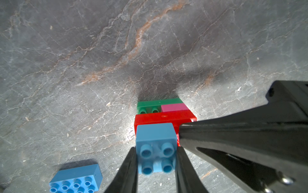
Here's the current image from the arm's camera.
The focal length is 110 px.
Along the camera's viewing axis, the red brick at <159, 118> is 11.2 centimeters out.
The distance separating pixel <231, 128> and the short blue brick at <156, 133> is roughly 5.5 centimeters.
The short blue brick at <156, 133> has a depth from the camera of 8.7 centimeters.
